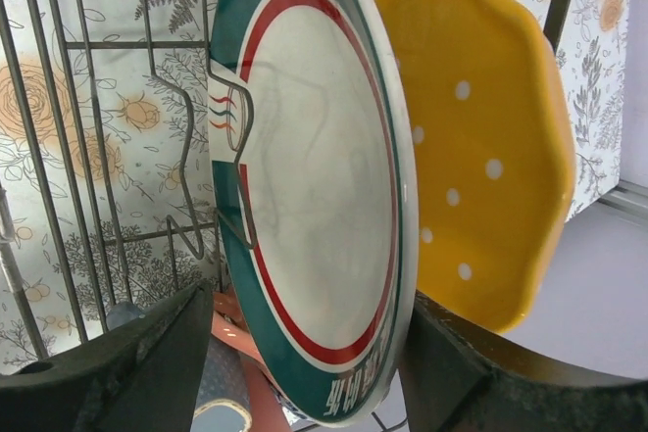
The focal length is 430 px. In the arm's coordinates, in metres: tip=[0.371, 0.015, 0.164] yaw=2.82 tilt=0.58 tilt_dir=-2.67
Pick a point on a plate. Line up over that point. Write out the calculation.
Plate: at (324, 277)
Spot straight below the gripper: (199, 162)
Gap right in the picture ~ 0.024 m
Gap up in the picture ~ -0.017 m
Picture right, in the arm's axes = (cos(yaw), sin(yaw)) = (cos(2.82), sin(2.82)) = (-0.949, 0.316)
Picture up, in the arm's axes = (-sin(yaw), cos(yaw)) = (-0.316, -0.949)
Move = gap right * picture right + gap up * picture up = 0.024 * (-0.949, 0.316) + (-0.017) * (-0.316, -0.949) = (-0.017, 0.024) m
Target = tip + move = (0.371, 0.015) + (-0.017, 0.024) = (0.354, 0.039) m
Distance to move = sqrt((-0.017)**2 + 0.024**2) = 0.029 m
Lined up before moving (within 0.02 m)? 0.029 >= 0.02, so no
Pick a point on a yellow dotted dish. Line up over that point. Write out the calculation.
Yellow dotted dish: at (477, 67)
Spot straight below the gripper: (199, 162)
Gap right in the picture ~ 0.082 m
Gap up in the picture ~ 0.068 m
Picture right, in the arm's axes = (cos(yaw), sin(yaw)) = (cos(2.82), sin(2.82)) = (-0.949, 0.316)
Picture up, in the arm's axes = (-sin(yaw), cos(yaw)) = (-0.316, -0.949)
Move = gap right * picture right + gap up * picture up = 0.082 * (-0.949, 0.316) + 0.068 * (-0.316, -0.949) = (-0.099, -0.039) m
Target = tip + move = (0.371, 0.015) + (-0.099, -0.039) = (0.272, -0.024) m
Distance to move = sqrt((-0.099)**2 + (-0.039)**2) = 0.106 m
Lined up before moving (within 0.02 m)? 0.106 >= 0.02, so no
